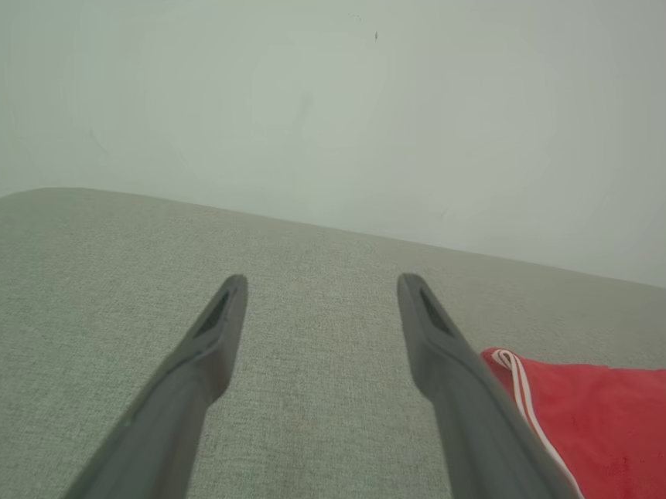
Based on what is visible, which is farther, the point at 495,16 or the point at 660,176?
the point at 660,176

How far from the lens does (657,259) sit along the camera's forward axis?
728 mm

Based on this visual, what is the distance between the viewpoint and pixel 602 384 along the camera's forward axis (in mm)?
262

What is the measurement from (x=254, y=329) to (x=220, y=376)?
191mm

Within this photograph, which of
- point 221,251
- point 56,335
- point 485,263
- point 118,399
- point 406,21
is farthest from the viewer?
point 406,21

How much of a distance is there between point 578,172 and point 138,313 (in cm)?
69.9

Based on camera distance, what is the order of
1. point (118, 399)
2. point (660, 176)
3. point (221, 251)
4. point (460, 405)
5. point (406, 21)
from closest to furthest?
1. point (460, 405)
2. point (118, 399)
3. point (221, 251)
4. point (406, 21)
5. point (660, 176)

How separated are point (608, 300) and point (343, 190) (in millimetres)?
400

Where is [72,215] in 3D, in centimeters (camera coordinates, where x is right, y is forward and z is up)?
(-27.2, 37.6, 3.6)

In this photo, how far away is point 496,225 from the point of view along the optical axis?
678 millimetres

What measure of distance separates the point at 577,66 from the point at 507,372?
544mm

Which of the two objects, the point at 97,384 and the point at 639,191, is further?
the point at 639,191

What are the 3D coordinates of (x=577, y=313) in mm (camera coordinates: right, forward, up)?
(258, 395, -68)

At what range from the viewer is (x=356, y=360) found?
10.23 inches

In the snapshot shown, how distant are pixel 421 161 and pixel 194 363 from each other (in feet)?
1.96

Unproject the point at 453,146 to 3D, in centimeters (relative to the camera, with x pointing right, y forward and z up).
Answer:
(19.2, 61.5, 16.5)

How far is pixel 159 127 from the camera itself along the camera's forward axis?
1.875 feet

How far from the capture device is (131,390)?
8.00 inches

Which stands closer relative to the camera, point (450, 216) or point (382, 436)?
point (382, 436)

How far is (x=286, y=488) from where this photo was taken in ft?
0.59

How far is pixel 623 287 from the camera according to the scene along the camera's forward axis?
1.701 ft

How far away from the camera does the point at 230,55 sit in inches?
21.28

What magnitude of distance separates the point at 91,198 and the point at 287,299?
29.5 centimetres
